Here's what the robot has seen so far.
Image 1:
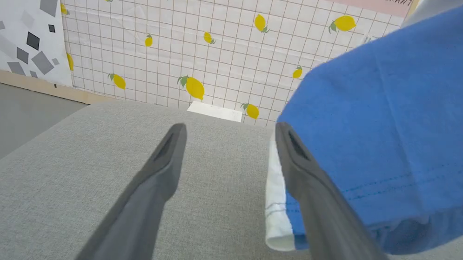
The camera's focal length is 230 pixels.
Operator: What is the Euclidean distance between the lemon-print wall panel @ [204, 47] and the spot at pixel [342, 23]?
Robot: 19.4 inches
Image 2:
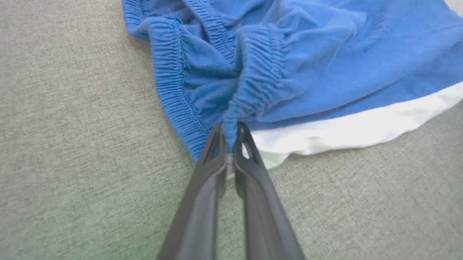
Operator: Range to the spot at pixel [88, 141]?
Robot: 4.6 inches
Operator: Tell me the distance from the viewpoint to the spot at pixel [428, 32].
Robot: 7.1 inches
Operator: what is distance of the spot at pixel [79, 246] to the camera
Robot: 3.8 inches
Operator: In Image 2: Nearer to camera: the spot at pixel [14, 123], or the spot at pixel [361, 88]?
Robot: the spot at pixel [14, 123]
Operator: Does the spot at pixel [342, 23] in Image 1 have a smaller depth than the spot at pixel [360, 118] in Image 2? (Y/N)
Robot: N
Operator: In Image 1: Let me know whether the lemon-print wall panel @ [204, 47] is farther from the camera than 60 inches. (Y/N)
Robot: N
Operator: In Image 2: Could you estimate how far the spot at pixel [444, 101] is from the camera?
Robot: 6.8 inches
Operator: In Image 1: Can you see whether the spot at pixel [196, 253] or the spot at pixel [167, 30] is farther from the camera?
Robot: the spot at pixel [167, 30]
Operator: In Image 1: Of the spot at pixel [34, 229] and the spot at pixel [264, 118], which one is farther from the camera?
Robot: the spot at pixel [264, 118]
